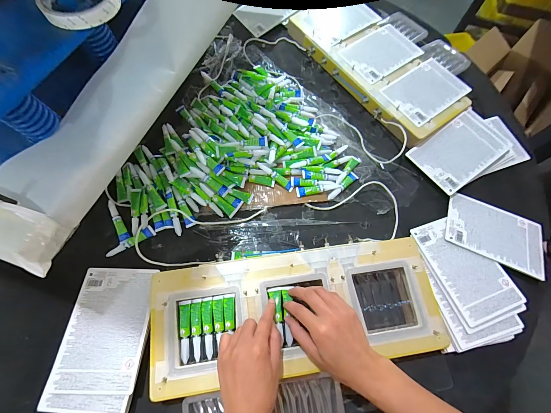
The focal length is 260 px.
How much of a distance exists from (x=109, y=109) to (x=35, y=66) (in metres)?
0.080

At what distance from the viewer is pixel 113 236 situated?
454 millimetres

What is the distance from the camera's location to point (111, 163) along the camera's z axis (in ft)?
1.170

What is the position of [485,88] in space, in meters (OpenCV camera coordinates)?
(0.497, -0.279, 0.621)

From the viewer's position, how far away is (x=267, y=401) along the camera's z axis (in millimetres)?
305

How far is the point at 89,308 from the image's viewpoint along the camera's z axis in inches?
15.90

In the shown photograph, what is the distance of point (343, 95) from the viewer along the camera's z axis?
597 mm

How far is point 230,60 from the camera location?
61.4 centimetres

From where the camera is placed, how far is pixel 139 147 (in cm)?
51.5

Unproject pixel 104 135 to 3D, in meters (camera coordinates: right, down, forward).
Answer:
(-0.226, -0.094, 0.347)

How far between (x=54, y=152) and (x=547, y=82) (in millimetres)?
1701

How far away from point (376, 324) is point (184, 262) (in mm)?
324

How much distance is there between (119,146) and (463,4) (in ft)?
8.204

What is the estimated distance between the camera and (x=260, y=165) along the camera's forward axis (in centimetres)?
48.4

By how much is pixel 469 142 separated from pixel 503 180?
0.098 m

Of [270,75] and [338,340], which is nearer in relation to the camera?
[338,340]

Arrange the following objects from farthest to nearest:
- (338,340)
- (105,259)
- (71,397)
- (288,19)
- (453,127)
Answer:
(288,19) > (453,127) > (105,259) > (71,397) > (338,340)

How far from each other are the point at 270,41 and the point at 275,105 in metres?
0.222

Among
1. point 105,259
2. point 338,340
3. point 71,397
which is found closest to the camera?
point 338,340

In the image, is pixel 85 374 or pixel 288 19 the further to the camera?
pixel 288 19

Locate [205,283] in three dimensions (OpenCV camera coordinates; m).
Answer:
(-0.107, 0.118, 0.402)

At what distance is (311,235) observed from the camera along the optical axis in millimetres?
474
